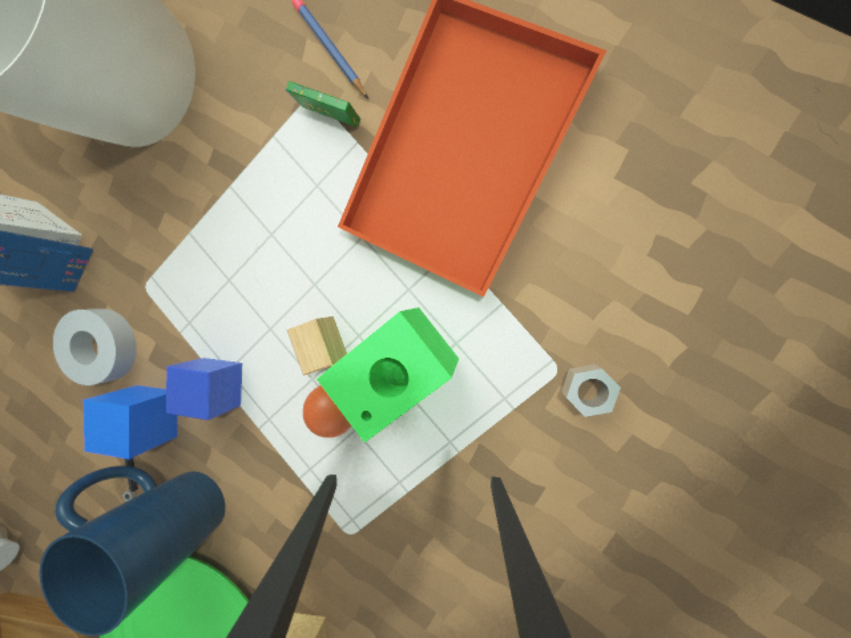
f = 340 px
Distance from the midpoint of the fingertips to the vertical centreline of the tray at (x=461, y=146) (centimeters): 19.1 centimeters
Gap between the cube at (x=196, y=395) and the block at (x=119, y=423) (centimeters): 3.0 centimeters
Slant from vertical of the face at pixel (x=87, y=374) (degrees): 90 deg
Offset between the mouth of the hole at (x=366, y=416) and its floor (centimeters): 0.7 centimeters
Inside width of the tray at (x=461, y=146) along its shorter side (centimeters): 11.8 centimeters
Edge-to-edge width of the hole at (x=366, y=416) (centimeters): 0.7 centimeters
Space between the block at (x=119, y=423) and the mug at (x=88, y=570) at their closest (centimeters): 1.3 centimeters
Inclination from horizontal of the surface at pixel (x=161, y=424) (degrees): 90 deg
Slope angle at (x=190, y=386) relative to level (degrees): 0 deg
